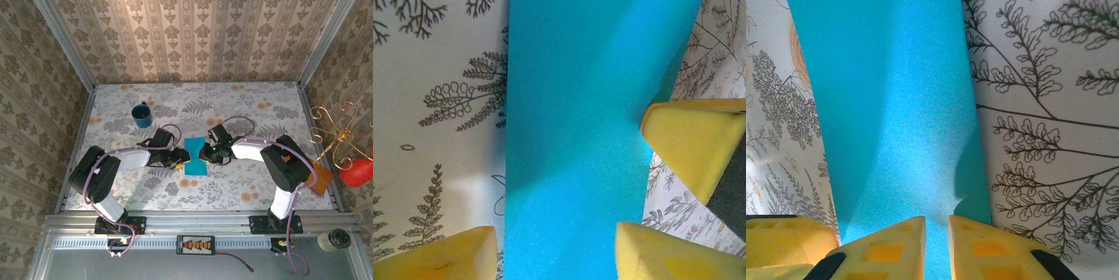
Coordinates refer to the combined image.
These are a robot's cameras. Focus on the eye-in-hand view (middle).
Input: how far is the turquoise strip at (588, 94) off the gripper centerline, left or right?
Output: 12 mm to the right.
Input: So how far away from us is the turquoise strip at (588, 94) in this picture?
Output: 112 mm.
